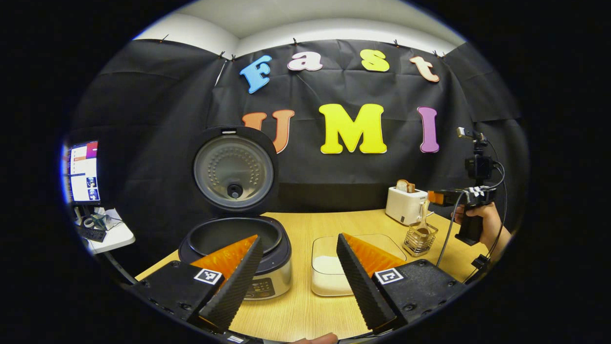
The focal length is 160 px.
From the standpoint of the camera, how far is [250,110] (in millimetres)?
833

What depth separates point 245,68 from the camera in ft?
2.735

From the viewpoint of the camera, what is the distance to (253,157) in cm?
32.4

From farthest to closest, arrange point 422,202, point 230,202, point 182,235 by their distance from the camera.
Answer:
1. point 182,235
2. point 422,202
3. point 230,202

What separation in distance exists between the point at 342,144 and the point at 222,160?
0.579 meters

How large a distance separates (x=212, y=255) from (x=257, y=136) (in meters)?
0.264

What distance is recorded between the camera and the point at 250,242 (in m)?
0.127

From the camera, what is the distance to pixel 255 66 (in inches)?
32.22

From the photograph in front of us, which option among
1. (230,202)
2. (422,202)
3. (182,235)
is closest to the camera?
(230,202)

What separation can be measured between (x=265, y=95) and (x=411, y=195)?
0.966m

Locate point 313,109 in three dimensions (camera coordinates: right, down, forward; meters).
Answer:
(0.042, -0.369, 0.753)

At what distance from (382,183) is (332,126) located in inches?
16.27

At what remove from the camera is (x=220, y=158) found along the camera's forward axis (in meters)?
0.303

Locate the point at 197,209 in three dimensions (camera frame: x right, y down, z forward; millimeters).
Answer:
(-652, 260, 752)

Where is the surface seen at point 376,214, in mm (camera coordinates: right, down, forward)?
(351, 240, 691)

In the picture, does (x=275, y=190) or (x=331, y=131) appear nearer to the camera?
(x=275, y=190)

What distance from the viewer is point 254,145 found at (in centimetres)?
31.0

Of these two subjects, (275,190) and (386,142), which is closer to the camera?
(275,190)

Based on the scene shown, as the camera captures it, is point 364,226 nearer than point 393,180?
Yes

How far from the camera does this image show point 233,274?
6.9 centimetres

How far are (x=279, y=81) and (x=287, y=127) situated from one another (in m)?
0.370

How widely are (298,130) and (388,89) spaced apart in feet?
1.878

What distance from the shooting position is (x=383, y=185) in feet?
2.376
